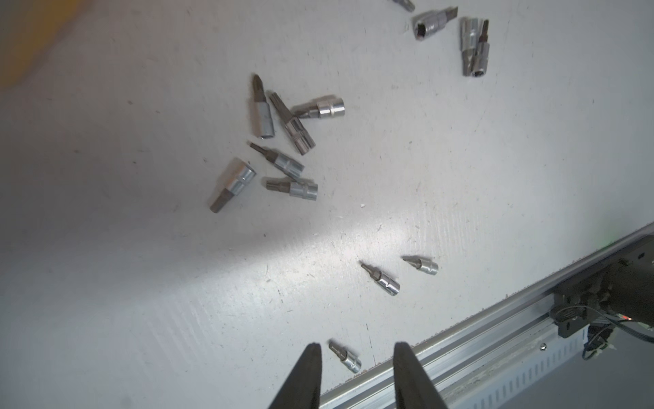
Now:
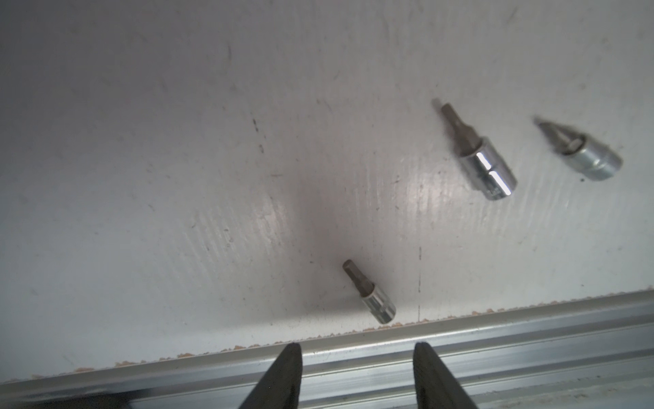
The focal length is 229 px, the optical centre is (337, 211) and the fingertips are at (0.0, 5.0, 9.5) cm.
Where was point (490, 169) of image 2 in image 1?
[388, 284]
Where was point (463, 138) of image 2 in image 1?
[373, 273]
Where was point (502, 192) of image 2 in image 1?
[395, 291]
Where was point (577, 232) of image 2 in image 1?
[437, 295]
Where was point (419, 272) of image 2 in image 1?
[369, 337]
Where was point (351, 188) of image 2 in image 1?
[327, 305]
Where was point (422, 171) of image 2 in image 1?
[359, 289]
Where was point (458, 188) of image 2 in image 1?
[377, 292]
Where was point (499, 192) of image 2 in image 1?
[394, 292]
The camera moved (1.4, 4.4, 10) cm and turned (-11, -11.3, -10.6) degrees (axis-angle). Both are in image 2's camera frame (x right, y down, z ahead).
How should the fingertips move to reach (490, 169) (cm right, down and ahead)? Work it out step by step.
In image 1: (388, 284)
Lens distortion: small, but non-square pixels can throw off triangulation
Depth by eye ≈ 8.3 cm
Right of the camera = (x - centre x) * depth / focal length = (490 - 337) * 8.3 / 229 = 5.5 cm
Down from the camera = (y - centre y) * depth / focal length = (169 - 211) * 8.3 / 229 = -1.5 cm
From the fingertips = (right, down, depth) - fingertips = (5.5, -1.5, 8.3) - (0.0, 5.0, 9.5) = (5.5, -6.5, -1.2) cm
Is that point where the fingertips would close? no
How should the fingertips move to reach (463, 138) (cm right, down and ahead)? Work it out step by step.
In image 1: (373, 273)
Lens distortion: small, but non-square pixels can throw off triangulation
Depth by eye ≈ 8.3 cm
Right of the camera = (x - centre x) * depth / focal length = (463 - 337) * 8.3 / 229 = 4.6 cm
Down from the camera = (y - centre y) * depth / focal length = (138 - 211) * 8.3 / 229 = -2.6 cm
From the fingertips = (right, down, depth) - fingertips = (4.6, -2.6, 8.3) - (0.0, 5.0, 9.5) = (4.6, -7.6, -1.2) cm
Is that point where the fingertips would close? no
